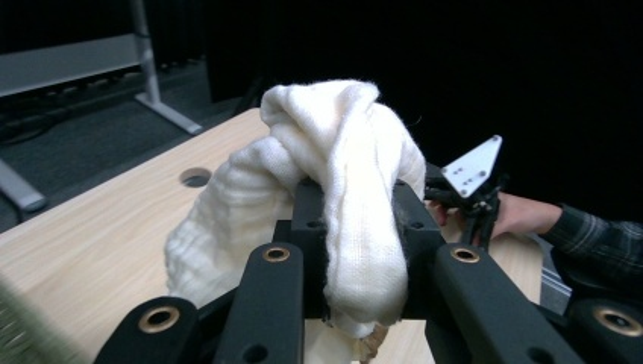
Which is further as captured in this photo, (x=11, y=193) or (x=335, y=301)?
(x=11, y=193)

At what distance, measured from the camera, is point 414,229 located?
0.08 m

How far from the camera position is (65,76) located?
153.0cm

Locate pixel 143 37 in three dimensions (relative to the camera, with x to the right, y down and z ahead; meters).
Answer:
(-0.852, -0.693, 1.560)

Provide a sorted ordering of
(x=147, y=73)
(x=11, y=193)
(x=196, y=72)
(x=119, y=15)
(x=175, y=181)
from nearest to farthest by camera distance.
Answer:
(x=175, y=181)
(x=11, y=193)
(x=119, y=15)
(x=147, y=73)
(x=196, y=72)

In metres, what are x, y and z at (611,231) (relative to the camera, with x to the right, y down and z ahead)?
(0.396, 0.067, 0.446)

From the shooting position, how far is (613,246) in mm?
442

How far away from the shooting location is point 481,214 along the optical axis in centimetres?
42.9

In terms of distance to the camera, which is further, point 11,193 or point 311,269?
point 11,193

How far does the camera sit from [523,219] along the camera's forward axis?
0.46m

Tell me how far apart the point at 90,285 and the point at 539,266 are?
0.60m

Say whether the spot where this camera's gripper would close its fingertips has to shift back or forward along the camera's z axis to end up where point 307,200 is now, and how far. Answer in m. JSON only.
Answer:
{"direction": "back", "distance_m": 0.019}

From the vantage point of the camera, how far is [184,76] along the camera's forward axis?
2120 mm

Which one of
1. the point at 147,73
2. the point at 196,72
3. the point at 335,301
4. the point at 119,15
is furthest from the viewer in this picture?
the point at 196,72

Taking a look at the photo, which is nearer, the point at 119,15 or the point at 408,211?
the point at 408,211

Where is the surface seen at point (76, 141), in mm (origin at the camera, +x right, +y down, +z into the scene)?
(-1120, -185, 1492)

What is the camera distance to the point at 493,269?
6.7cm

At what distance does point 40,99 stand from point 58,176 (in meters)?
0.64

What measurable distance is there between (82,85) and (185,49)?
2.233 ft

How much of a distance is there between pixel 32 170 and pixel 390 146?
1.71 m

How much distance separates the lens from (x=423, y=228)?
3.24 inches

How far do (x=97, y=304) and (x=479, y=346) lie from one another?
412mm

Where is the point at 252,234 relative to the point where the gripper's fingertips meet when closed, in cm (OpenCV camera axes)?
(-3.7, 1.3, 1.8)

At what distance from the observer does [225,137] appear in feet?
2.00

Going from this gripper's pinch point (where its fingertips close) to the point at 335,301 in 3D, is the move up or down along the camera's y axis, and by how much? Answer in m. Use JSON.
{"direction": "down", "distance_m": 0.020}

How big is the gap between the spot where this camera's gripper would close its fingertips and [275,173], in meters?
0.03

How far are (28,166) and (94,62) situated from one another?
0.58 m
